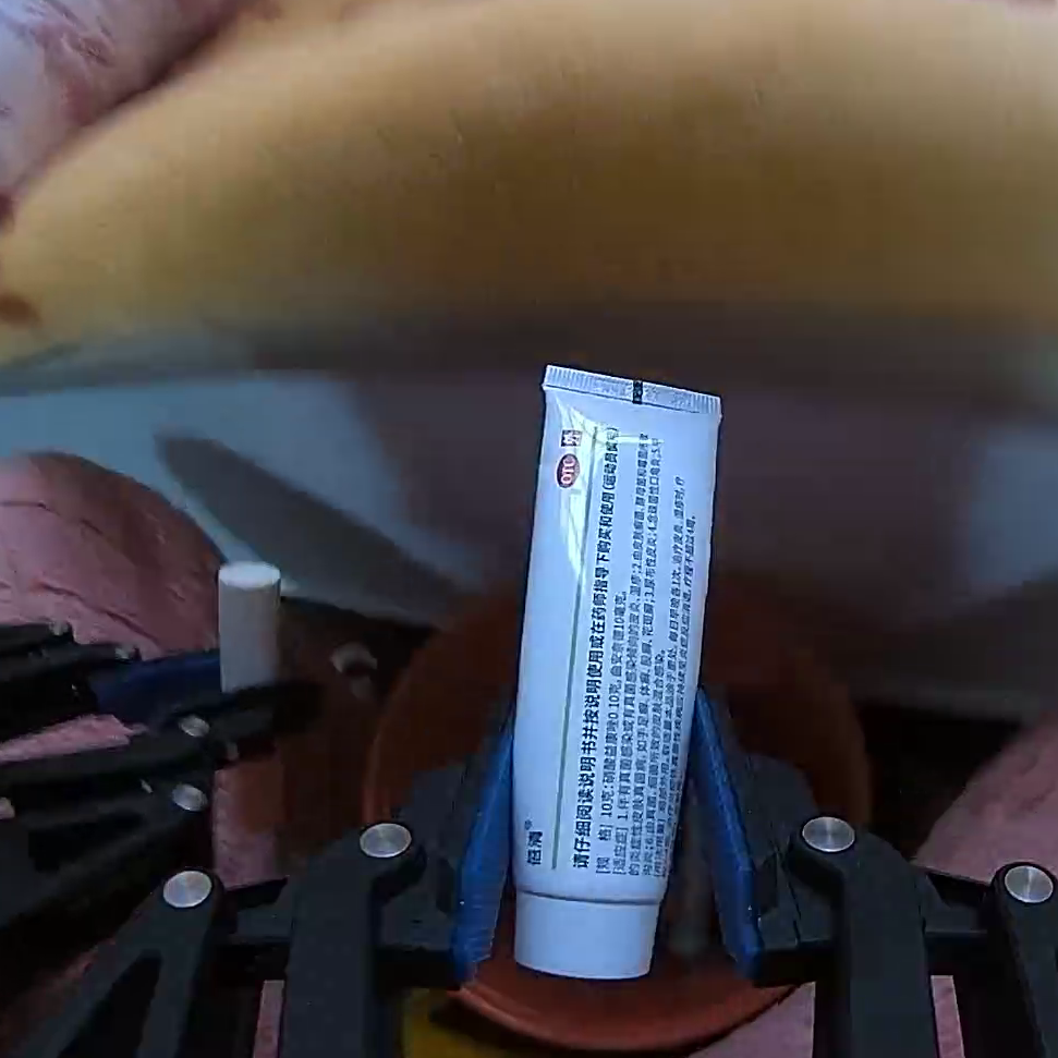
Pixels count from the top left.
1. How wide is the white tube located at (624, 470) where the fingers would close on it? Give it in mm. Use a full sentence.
The width of the white tube located at (624, 470) is 29 millimeters.
